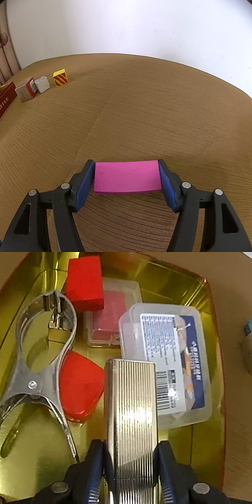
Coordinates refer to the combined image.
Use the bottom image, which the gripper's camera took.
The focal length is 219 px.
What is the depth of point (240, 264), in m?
0.354
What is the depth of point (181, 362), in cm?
15.9
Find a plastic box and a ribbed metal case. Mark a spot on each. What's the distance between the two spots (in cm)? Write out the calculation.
Plastic box: at (167, 358), depth ≈ 15.6 cm
Ribbed metal case: at (131, 426), depth ≈ 11.0 cm
Gap in the image plane ≈ 4.9 cm
Depth gap = 15.6 - 11.0 = 4.6 cm
Straight-line distance = √(gap in the image plane² + depth gap²) = √(4.9² + 4.6²) = 6.7 cm
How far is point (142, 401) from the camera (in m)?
0.115
